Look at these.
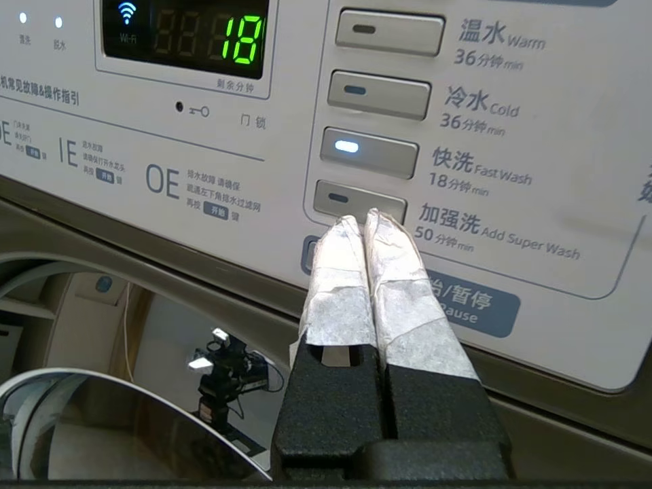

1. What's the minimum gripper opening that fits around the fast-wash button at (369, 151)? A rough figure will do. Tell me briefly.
Just about 0.01 meters.
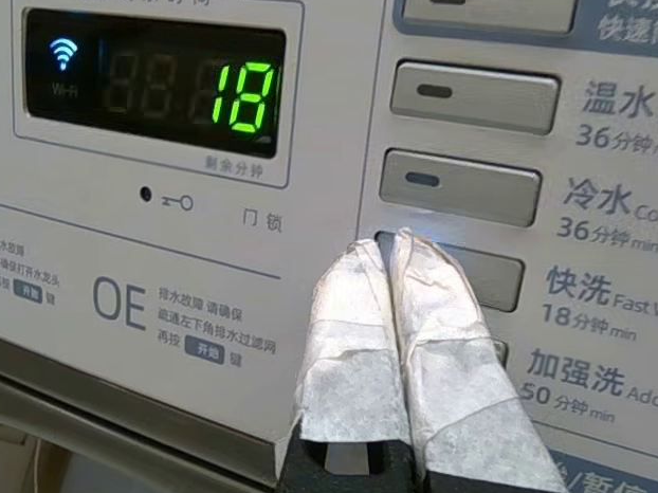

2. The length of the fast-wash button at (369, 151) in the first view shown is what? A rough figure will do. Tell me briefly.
Somewhere around 0.03 meters.
